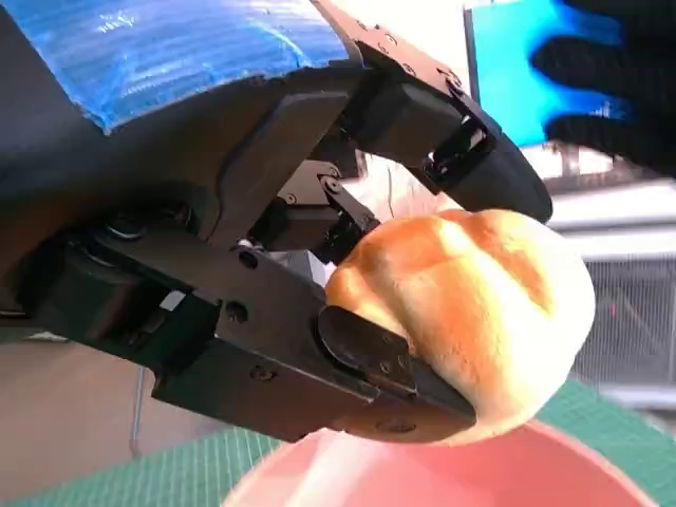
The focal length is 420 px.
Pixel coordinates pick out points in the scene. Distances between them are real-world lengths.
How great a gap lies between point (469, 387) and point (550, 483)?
191 millimetres

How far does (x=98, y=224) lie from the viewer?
0.060 meters

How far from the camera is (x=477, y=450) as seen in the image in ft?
0.866

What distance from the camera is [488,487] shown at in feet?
0.856

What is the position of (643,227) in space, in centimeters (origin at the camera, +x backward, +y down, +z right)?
(-85.0, -5.9, 63.7)

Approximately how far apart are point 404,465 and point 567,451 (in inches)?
3.99

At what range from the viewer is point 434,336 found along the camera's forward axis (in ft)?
0.324

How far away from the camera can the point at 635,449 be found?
1.008ft

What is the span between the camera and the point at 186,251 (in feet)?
0.217

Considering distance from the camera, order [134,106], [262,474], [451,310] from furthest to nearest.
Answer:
[262,474]
[451,310]
[134,106]

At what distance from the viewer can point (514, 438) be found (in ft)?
0.817

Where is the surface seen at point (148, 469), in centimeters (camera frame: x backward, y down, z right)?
(-37.1, 19.3, -17.0)

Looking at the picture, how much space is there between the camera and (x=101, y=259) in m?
0.060

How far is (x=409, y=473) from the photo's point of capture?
0.275m

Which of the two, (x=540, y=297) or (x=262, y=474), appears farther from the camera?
(x=262, y=474)

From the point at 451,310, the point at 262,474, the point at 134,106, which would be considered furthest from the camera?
the point at 262,474

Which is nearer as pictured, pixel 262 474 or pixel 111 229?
pixel 111 229

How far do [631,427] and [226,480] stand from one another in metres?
0.332

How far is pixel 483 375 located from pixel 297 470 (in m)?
0.189

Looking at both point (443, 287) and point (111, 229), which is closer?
point (111, 229)

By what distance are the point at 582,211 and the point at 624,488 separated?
0.814 meters

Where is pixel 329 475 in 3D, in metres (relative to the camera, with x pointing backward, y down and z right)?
(-0.260, 0.138, -0.005)

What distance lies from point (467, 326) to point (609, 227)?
96.2cm
